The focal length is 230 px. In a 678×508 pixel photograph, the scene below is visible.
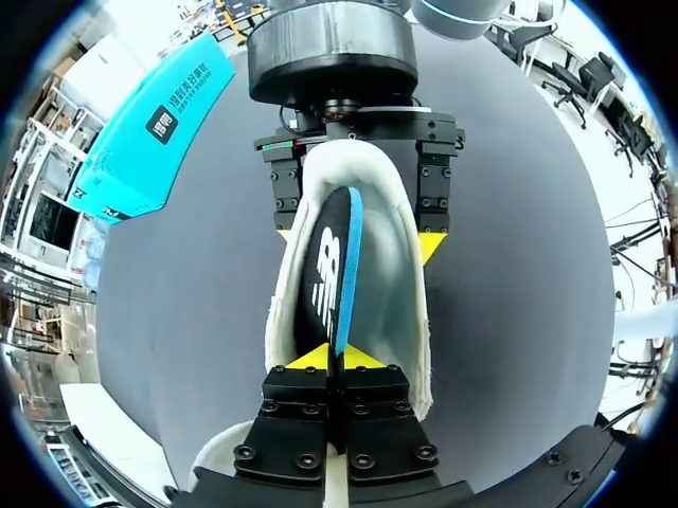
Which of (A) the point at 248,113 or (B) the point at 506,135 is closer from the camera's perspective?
(B) the point at 506,135

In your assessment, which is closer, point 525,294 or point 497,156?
point 525,294

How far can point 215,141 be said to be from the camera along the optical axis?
0.288 meters

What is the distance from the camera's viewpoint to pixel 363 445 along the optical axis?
1.92 inches

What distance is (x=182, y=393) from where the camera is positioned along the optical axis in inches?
7.77

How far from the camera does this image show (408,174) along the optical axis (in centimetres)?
20.9

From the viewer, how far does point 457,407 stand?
147 millimetres

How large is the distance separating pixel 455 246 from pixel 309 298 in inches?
5.61

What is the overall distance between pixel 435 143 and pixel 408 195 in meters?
0.097

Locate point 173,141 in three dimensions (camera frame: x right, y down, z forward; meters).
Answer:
(-0.278, -0.201, 0.264)

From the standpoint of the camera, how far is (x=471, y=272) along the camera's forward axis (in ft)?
0.575

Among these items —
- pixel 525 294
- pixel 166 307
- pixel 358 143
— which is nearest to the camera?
pixel 358 143

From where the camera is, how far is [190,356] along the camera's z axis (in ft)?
0.680

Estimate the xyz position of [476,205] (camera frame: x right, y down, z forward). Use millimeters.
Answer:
(138, -53, 188)

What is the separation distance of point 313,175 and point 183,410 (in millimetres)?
318

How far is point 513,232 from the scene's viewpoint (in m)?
0.174

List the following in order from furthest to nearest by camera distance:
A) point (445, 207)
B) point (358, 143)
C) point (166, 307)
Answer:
point (166, 307)
point (445, 207)
point (358, 143)

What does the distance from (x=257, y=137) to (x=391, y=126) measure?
23.4cm

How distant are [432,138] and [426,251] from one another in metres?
0.073

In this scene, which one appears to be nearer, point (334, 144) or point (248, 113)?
point (334, 144)

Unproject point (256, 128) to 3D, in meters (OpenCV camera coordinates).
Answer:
(-0.117, -0.192, 0.273)

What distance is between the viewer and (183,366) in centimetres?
20.6

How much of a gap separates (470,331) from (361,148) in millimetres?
170
